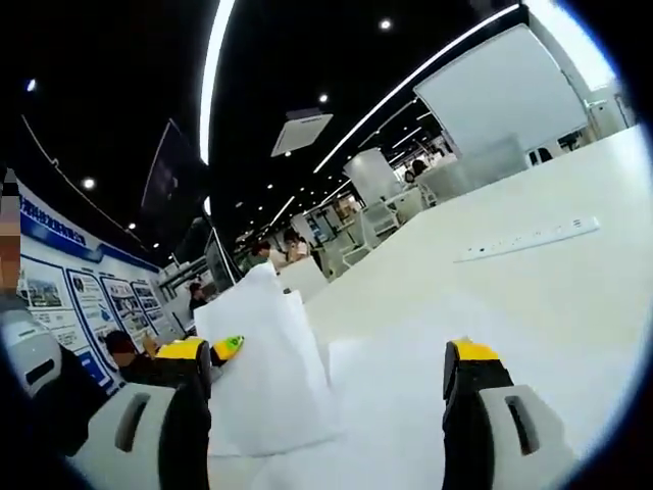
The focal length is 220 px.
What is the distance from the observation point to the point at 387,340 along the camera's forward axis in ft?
0.88

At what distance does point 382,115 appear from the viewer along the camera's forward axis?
4.43 metres

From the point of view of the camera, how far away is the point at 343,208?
17.140 ft

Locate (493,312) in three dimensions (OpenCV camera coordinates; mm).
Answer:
(189, 74, 182)

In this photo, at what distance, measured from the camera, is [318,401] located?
18.1cm

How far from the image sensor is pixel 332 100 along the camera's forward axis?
310.4 centimetres

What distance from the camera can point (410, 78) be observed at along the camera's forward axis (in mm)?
2881

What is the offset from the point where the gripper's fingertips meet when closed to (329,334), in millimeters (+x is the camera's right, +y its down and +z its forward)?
(-7, 107, 254)

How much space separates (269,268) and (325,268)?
2470 millimetres

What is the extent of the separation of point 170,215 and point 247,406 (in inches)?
36.85

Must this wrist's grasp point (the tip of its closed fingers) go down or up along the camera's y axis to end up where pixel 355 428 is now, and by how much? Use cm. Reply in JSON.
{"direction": "down", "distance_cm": 11.4}

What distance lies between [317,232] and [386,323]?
502.5 cm

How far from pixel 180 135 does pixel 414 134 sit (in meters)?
5.75

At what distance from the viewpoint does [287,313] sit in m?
0.29

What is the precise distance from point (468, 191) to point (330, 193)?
4.83 metres

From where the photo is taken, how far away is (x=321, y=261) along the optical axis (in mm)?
2832

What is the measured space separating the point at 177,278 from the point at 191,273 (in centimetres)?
41.9

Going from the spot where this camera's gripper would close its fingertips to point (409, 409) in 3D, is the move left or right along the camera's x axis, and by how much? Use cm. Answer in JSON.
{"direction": "right", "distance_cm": 6.2}

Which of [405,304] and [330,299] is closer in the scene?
[405,304]

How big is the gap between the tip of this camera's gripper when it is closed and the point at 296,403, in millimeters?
132

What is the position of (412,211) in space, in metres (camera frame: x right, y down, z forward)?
(1.460, -0.616, 3.424)

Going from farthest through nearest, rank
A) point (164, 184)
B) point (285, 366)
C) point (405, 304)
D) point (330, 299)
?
point (164, 184)
point (330, 299)
point (405, 304)
point (285, 366)

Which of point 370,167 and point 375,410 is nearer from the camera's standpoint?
point 375,410

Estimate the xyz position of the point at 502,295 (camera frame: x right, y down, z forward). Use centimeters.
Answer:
(21.4, 5.8, 19.3)

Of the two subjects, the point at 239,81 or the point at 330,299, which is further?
the point at 239,81

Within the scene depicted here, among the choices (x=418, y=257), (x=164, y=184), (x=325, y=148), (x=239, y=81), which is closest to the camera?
(x=418, y=257)

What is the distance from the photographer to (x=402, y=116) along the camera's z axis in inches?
188.65
